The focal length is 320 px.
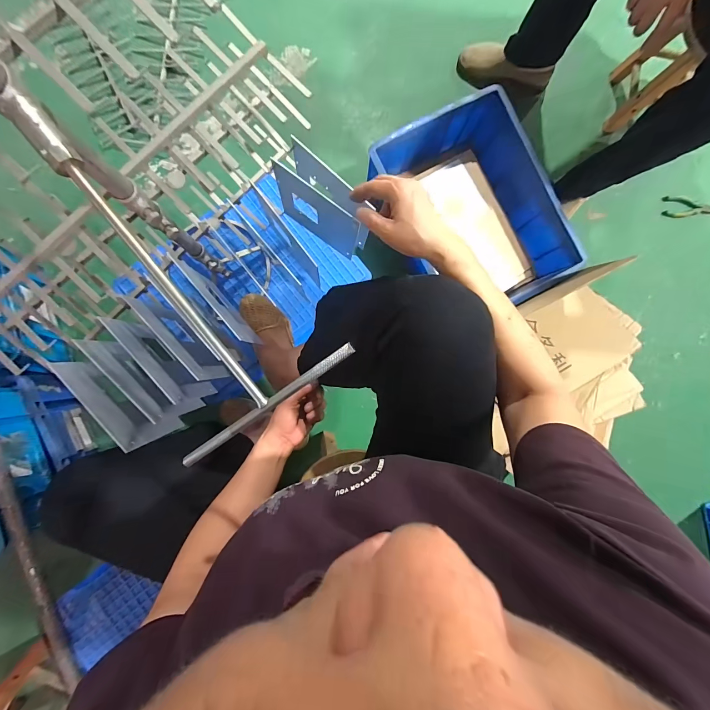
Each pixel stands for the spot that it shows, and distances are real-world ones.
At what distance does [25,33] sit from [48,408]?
78.9cm

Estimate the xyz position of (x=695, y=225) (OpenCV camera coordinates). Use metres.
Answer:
(1.102, -0.418, 1.023)

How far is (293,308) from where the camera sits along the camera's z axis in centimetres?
73.2

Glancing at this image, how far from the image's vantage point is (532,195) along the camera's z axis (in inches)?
31.75

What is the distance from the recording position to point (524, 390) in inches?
14.29

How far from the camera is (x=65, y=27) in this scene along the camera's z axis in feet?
2.741

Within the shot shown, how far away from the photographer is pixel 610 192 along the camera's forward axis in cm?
97.4

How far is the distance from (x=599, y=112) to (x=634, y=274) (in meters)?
0.523

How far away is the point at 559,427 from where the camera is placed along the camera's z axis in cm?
28.5

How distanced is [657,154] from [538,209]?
226 mm

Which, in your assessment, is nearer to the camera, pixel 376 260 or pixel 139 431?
pixel 139 431

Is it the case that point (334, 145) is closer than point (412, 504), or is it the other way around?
point (412, 504)

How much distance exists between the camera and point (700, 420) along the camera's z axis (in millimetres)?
1033

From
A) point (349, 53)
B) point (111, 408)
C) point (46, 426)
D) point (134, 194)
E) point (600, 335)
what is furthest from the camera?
point (349, 53)

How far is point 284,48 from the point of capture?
92.6 centimetres

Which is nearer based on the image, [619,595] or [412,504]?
[619,595]

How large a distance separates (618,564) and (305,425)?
44.6 cm

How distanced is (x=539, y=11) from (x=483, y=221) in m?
0.493

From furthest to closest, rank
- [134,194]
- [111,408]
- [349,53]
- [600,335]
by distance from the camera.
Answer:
[349,53] > [600,335] > [111,408] > [134,194]

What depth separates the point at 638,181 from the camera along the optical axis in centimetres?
94.1

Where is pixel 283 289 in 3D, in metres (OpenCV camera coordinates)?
(-0.166, -0.151, 0.734)

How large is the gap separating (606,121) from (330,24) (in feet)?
3.003

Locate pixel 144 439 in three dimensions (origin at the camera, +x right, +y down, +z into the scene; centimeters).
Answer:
(-32.6, 13.1, 49.1)
